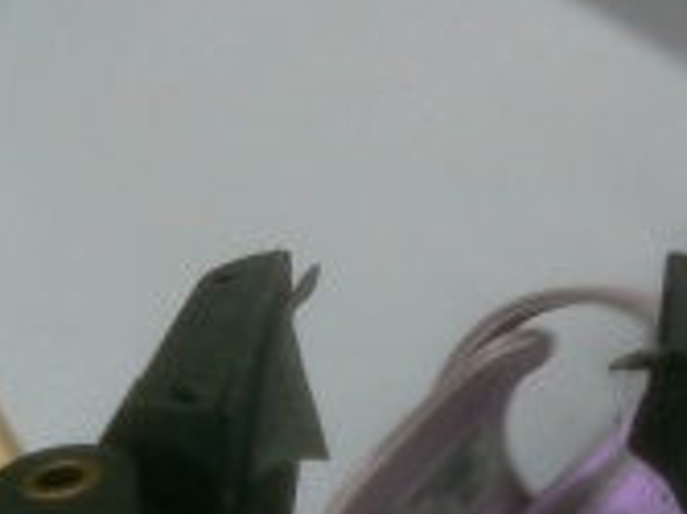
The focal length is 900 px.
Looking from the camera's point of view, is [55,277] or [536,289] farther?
[55,277]

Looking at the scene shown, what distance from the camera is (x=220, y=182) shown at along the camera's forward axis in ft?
0.80

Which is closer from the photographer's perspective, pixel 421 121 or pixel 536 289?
pixel 536 289

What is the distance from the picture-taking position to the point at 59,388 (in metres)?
0.22

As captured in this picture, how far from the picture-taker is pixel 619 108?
0.765 feet

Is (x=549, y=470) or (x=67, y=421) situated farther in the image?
(x=67, y=421)

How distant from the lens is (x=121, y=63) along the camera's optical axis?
0.910 feet

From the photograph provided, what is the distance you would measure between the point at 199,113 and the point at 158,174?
0.02m

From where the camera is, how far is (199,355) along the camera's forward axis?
0.264 feet

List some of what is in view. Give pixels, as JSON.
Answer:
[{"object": "heel strap", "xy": [491, 384]}]

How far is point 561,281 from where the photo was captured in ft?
0.68

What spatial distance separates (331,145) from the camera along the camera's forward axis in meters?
0.24

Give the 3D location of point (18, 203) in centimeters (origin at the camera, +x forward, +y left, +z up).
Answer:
(25.2, 8.9, 1.5)

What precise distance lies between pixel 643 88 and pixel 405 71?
0.07 metres

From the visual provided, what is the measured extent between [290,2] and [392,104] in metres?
0.06

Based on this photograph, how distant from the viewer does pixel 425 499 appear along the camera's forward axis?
0.540ft

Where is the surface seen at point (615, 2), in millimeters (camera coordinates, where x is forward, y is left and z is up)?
(256, -79, 74)

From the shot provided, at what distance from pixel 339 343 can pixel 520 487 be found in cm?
5.5
